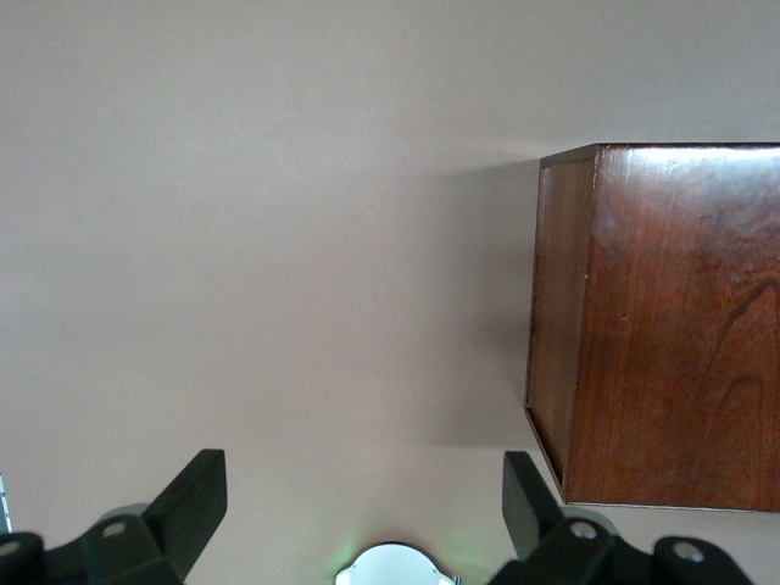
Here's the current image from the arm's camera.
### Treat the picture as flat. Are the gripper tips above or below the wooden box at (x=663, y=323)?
In the picture, the gripper tips are below the wooden box at (x=663, y=323).

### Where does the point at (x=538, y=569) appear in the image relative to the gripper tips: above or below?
The point at (x=538, y=569) appears below the gripper tips in the image.

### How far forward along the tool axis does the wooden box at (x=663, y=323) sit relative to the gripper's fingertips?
About 259 millimeters, forward only.

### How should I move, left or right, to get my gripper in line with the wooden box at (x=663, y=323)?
I'm going with right.

